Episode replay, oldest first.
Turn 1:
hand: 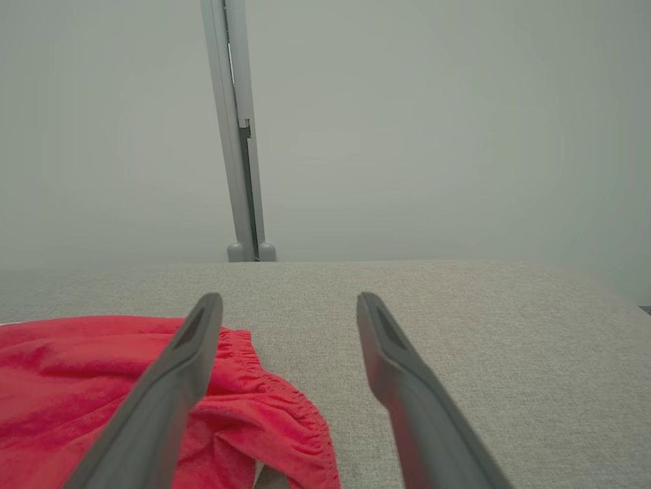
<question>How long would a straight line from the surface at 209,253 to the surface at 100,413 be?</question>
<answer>603 mm</answer>
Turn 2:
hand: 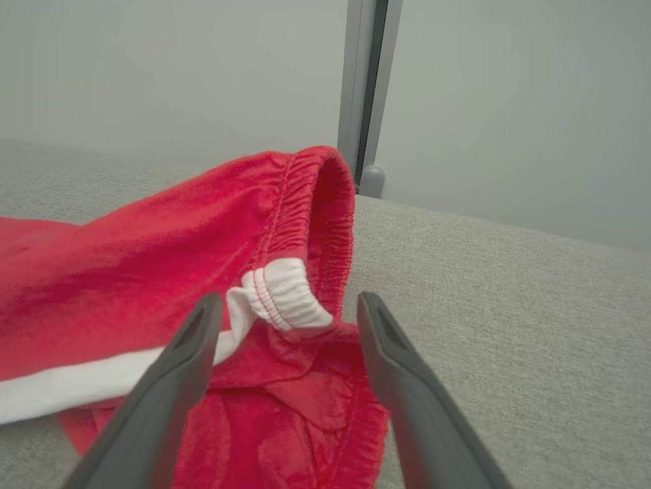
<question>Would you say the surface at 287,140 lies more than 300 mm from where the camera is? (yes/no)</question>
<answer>Yes</answer>
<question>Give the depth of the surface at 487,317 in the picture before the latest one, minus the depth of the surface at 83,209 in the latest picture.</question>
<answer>106 mm</answer>
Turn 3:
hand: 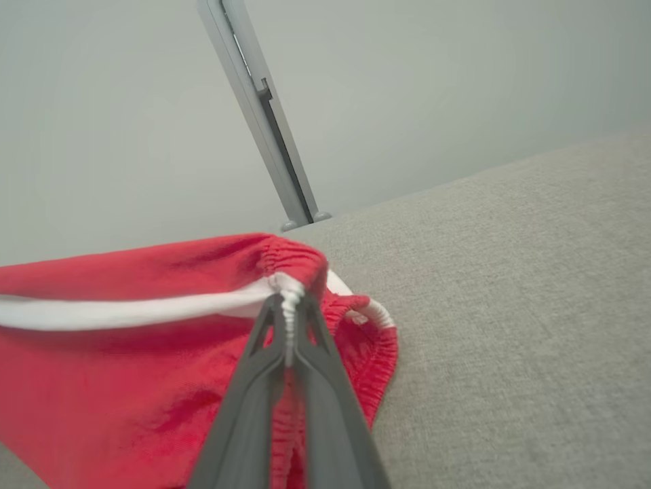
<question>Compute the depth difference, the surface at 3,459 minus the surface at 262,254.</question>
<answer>66 mm</answer>
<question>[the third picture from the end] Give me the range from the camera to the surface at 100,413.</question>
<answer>193 mm</answer>
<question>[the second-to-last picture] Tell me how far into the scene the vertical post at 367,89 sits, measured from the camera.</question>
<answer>544 mm</answer>
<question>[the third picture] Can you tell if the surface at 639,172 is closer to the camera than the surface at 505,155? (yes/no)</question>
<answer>Yes</answer>
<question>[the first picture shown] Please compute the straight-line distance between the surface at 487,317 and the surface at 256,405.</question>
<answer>265 mm</answer>
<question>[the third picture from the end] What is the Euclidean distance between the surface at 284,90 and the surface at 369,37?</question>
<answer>167 mm</answer>
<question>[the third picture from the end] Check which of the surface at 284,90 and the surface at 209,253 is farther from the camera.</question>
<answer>The surface at 209,253</answer>
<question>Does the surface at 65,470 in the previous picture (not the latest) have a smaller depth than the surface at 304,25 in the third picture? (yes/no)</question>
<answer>Yes</answer>
